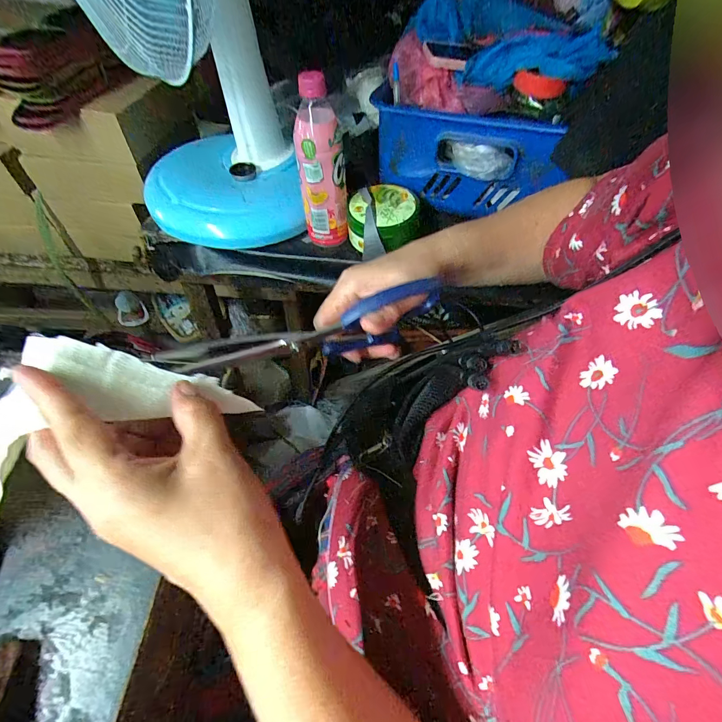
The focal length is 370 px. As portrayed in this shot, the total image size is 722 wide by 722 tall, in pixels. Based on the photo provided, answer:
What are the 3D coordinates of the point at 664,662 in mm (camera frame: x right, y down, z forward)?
(99, 98, 122)

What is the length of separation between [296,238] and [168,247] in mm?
206

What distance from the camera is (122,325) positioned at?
107.4cm

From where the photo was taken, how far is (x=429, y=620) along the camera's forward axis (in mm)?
232

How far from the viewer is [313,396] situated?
14.85 inches

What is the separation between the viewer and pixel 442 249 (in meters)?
0.29

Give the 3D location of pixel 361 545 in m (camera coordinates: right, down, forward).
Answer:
(0.001, 0.137, 0.278)

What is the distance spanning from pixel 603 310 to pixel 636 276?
0.02 metres

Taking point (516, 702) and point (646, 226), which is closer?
point (516, 702)

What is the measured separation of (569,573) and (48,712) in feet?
0.86

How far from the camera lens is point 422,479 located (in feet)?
0.90

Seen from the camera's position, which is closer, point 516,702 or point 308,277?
point 516,702

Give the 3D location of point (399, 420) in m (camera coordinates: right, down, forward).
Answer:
(0.032, 0.050, 0.314)

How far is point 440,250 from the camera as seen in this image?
0.29m

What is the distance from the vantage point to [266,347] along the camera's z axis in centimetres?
23.8

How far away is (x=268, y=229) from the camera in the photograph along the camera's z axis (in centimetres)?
56.0

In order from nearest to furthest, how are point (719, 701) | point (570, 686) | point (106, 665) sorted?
point (719, 701) → point (570, 686) → point (106, 665)

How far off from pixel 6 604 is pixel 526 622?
282 mm

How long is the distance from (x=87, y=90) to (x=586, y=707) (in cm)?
104.0

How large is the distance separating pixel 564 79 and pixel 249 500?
577mm

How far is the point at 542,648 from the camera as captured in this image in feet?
0.51

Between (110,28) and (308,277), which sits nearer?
(110,28)

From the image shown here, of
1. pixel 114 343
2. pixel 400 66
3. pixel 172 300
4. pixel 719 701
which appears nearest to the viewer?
pixel 719 701
